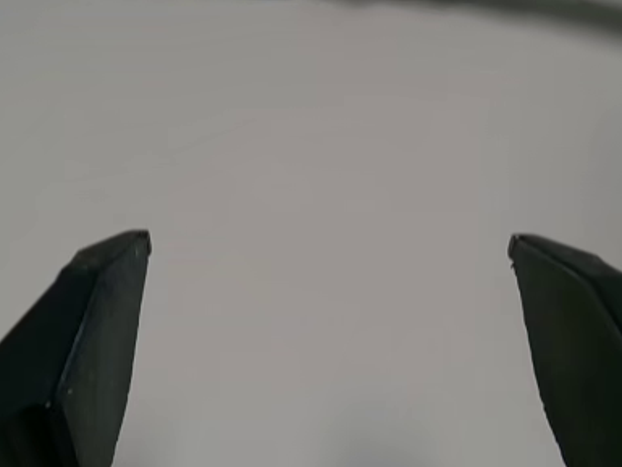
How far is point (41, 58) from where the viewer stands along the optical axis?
1.291 ft

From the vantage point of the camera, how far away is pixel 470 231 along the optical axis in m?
0.271

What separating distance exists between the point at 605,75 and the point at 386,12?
0.147 meters

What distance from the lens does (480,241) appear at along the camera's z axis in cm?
26.7

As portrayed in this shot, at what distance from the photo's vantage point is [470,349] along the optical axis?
22.7 centimetres

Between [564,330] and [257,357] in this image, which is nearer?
[564,330]

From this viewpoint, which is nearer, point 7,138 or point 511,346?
point 511,346

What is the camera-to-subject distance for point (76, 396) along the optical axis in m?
0.081

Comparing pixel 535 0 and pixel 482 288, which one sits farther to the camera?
pixel 535 0

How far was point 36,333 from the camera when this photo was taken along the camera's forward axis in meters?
0.084

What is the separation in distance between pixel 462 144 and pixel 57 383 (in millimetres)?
271

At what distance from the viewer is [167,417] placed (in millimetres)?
203

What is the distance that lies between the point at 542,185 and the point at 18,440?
0.871 ft

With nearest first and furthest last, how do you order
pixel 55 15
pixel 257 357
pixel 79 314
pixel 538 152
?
pixel 79 314 < pixel 257 357 < pixel 538 152 < pixel 55 15

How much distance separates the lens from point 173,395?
20.8cm

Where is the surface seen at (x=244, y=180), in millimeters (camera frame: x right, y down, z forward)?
(-31, -25, 292)

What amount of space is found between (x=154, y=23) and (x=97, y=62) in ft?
0.200

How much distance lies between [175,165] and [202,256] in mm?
67

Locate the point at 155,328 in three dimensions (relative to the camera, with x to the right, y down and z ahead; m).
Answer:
(-0.056, 0.034, 0.229)

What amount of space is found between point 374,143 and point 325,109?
39mm

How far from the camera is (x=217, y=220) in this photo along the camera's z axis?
0.886 ft

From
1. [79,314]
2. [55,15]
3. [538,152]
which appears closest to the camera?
[79,314]

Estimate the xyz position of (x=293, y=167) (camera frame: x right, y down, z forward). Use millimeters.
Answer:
(-9, -32, 302)
